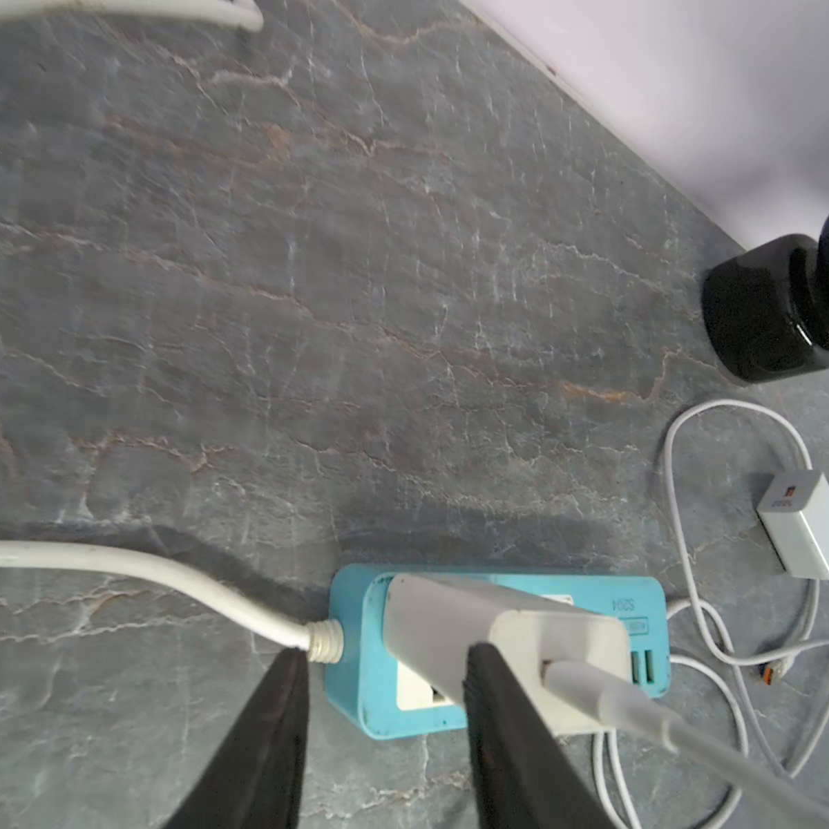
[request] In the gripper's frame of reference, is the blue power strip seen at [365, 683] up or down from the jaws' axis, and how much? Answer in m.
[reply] 0.06 meters down
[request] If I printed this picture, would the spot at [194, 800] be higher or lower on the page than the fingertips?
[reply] lower
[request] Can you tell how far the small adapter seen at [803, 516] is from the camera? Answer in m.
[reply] 0.30 meters
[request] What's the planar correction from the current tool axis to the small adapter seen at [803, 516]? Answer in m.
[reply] 0.28 meters right / 0.11 meters down
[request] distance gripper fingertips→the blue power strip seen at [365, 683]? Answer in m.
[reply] 0.07 meters
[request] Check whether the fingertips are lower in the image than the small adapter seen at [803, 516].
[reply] yes
